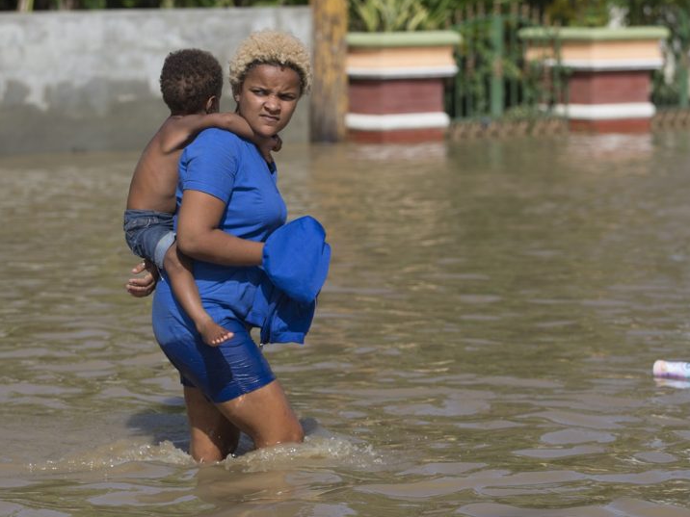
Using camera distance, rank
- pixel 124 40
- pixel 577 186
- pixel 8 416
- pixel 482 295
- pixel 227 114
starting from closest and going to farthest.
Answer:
1. pixel 227 114
2. pixel 8 416
3. pixel 482 295
4. pixel 577 186
5. pixel 124 40

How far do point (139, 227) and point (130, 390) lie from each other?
1.91m

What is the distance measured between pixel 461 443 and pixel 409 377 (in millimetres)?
1141

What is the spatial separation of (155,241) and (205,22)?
12.9 m

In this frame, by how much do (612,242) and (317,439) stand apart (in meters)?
5.61

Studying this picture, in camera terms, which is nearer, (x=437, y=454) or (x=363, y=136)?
(x=437, y=454)

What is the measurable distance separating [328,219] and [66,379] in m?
5.00

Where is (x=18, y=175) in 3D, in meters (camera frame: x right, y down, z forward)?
(-3.08, -0.78, 15.26)

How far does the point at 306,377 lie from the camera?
23.3 feet

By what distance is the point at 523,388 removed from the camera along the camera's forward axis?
6.79 meters

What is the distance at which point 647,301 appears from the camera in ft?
28.4

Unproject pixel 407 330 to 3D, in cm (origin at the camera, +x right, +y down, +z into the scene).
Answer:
(31, 36, 803)

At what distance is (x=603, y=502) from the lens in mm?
5047

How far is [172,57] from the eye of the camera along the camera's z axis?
5.20 metres

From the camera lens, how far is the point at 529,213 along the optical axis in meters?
12.3

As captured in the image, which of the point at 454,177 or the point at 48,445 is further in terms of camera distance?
the point at 454,177

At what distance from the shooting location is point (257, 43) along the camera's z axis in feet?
16.5

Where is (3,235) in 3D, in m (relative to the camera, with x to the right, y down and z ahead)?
(-2.40, -0.16, 11.36)

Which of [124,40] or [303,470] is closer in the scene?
[303,470]

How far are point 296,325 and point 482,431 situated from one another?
125cm

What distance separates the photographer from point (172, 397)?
682 centimetres

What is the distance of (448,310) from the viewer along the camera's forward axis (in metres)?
8.50

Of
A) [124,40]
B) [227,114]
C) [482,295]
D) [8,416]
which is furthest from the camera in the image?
[124,40]
